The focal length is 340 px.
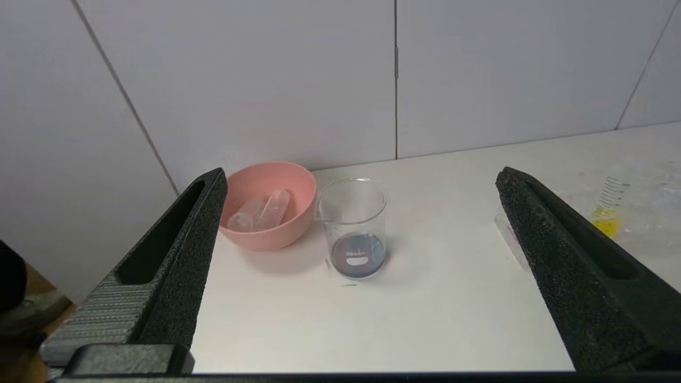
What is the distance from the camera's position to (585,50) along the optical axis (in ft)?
1.687

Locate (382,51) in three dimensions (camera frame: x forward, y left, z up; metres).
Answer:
(0.495, -0.065, 0.198)

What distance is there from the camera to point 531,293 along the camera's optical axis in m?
0.398

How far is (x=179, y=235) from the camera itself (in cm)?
8.6

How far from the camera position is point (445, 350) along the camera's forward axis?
36.3 cm

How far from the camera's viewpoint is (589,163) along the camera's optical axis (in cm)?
55.1

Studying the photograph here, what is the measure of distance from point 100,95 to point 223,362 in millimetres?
420

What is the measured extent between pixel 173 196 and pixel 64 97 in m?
0.226

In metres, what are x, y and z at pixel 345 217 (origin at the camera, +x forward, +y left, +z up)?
(0.437, -0.011, -0.036)

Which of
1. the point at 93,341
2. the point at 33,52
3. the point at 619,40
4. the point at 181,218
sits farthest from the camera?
the point at 619,40

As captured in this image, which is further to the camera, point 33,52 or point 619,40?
point 619,40

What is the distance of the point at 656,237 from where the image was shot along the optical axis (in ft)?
1.401

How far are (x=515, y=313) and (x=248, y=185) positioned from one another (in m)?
0.394

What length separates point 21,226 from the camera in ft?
2.213

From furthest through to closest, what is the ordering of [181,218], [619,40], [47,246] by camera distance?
[47,246]
[619,40]
[181,218]

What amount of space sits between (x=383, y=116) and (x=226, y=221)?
0.973ft

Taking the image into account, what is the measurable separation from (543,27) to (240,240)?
517 mm

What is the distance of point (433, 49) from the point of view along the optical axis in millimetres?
498

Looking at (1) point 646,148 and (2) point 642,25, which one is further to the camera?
(1) point 646,148

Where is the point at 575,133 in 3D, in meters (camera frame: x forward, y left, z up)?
(0.607, -0.425, 0.100)

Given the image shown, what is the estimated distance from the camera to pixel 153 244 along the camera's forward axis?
84 millimetres

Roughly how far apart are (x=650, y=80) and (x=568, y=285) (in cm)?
68.0

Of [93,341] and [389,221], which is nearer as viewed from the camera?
[93,341]
